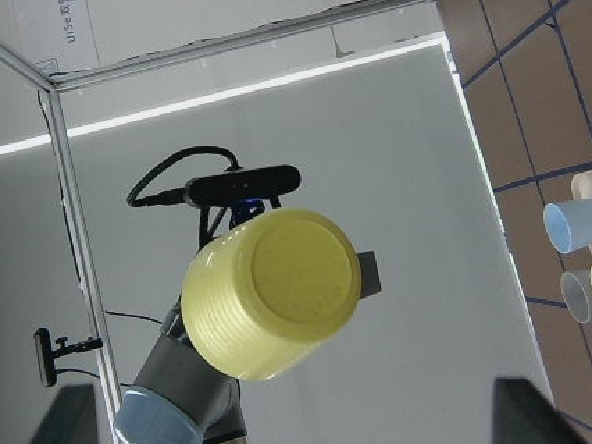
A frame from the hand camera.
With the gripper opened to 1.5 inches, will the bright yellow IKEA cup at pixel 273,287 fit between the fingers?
no
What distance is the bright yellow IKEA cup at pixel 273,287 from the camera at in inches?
11.9 inches
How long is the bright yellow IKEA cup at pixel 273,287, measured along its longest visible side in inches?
3.9 inches
